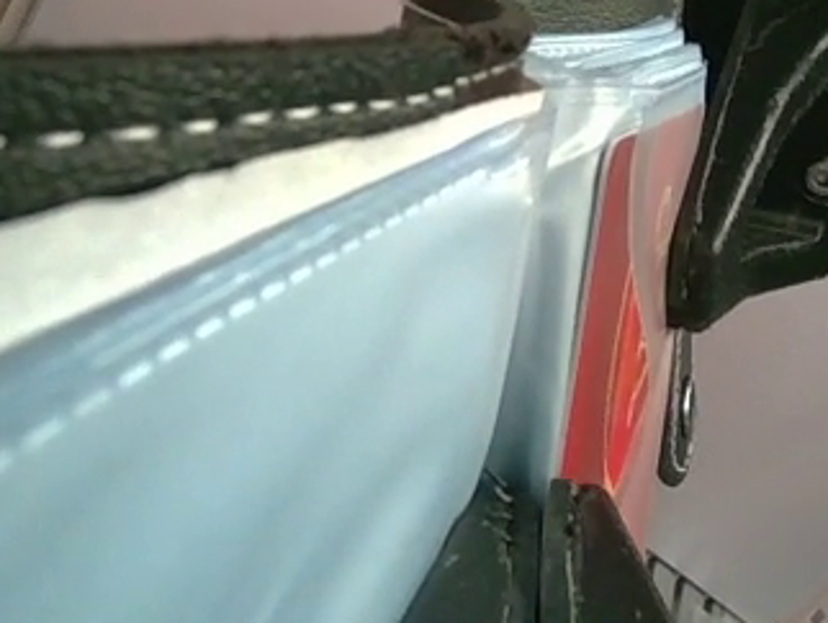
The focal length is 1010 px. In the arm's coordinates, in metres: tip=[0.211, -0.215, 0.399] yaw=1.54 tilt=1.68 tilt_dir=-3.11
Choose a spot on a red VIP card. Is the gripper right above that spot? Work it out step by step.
Red VIP card: pixel (623, 359)
Going straight down, the gripper lands at: (538, 540)
Offset right in the image ~ 0.005 m
Offset up in the image ~ 0.025 m
Image right, in the arm's axes = (cos(yaw), sin(yaw)) = (cos(1.54), sin(1.54)) = (0.031, 1.000)
Image up, in the arm's axes = (-sin(yaw), cos(yaw)) = (-1.000, 0.031)
Move = offset right * image right + offset up * image up = 0.005 * (0.031, 1.000) + 0.025 * (-1.000, 0.031) = (-0.025, 0.006) m
Target = tip + move = (0.211, -0.215) + (-0.025, 0.006) = (0.186, -0.209) m
Length of the move = sqrt((-0.025)**2 + 0.006**2) = 0.026 m
Lined up (within 0.02 m)? 0.026 >= 0.02, so no
